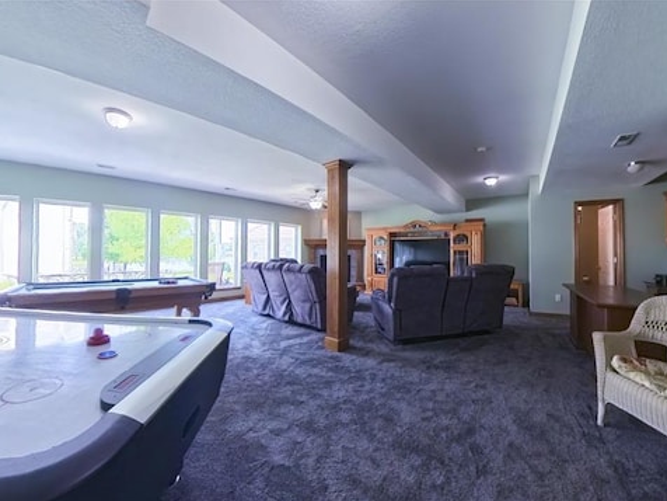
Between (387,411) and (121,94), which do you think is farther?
(121,94)

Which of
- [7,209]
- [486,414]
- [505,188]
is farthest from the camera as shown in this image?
[505,188]

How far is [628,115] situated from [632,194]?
3.24 meters

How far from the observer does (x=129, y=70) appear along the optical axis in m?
1.85

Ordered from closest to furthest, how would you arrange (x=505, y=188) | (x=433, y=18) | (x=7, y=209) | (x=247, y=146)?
(x=433, y=18) → (x=247, y=146) → (x=7, y=209) → (x=505, y=188)

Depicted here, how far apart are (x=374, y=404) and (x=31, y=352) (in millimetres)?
1926

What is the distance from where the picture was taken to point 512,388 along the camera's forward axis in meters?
2.54

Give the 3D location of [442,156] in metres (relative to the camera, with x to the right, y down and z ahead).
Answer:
(1.44, -1.23, 4.24)

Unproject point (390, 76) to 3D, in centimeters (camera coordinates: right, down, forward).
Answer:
(41, -125, 233)

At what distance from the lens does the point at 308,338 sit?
4107 millimetres

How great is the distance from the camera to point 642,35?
1.45m

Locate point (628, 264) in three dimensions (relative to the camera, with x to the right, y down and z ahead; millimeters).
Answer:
(4348, 208, 4611)

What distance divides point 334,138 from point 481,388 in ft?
7.82

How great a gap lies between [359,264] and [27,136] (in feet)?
21.8

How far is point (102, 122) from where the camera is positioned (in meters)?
3.38

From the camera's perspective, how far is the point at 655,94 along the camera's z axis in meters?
1.97

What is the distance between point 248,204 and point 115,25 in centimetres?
643

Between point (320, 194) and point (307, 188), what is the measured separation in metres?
0.42

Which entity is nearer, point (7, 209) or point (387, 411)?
point (387, 411)

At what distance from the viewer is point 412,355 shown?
339 cm

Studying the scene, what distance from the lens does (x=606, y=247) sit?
222 inches

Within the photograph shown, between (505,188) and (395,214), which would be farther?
(395,214)

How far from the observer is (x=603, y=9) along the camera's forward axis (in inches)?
51.5
